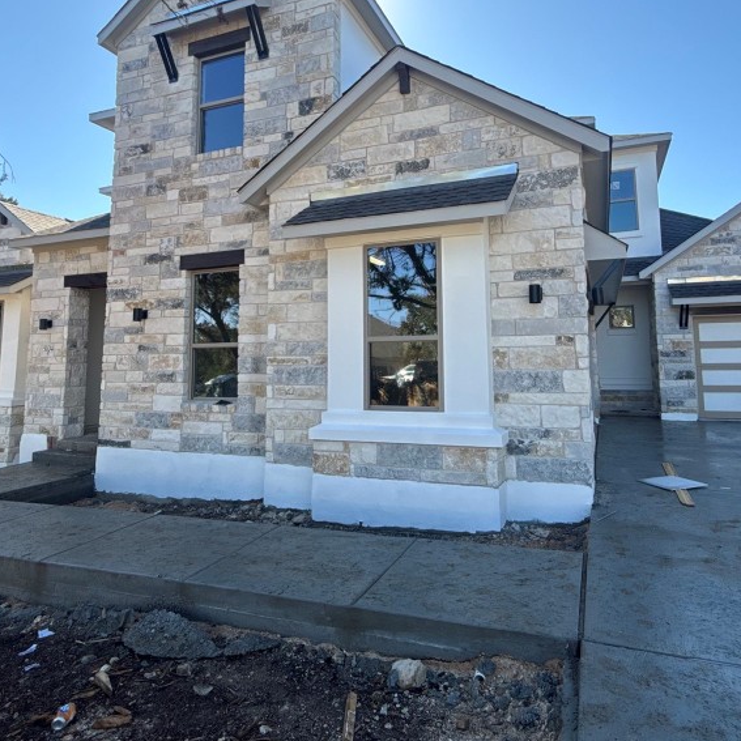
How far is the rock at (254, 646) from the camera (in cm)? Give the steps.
Edge pixels: (221, 652), (280, 640)
Real span ≈ 38.2 cm
Apparent span = √((280 - 221)² + (652 - 640)²) = 60 px
Focal length ≈ 550 px
Depth = focal length · real span / apparent span = 550 · 38.2 / 60 = 350.2 cm
